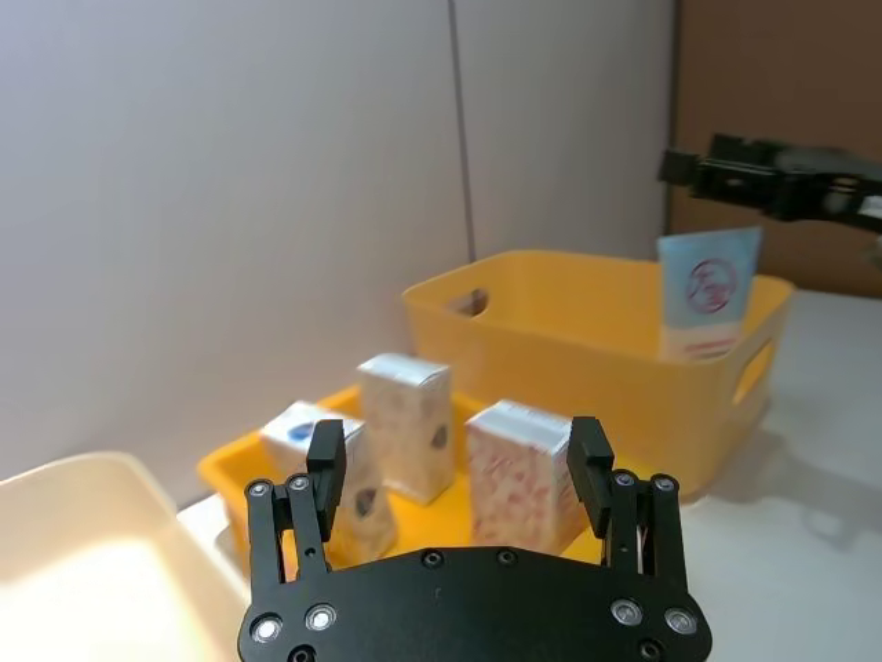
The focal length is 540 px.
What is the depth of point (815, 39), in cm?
66.3
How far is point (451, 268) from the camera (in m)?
0.586
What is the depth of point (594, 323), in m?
0.597
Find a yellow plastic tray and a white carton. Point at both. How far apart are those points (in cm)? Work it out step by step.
Yellow plastic tray: pixel (443, 523), depth ≈ 38.5 cm
White carton: pixel (405, 389), depth ≈ 37.8 cm
Gap across the image ≈ 9.9 cm
Depth gap = 38.5 - 37.8 = 0.7 cm
Distance = sqrt(gap across the image^2 + depth gap^2) = sqrt(9.9^2 + 0.7^2) = 9.9 cm
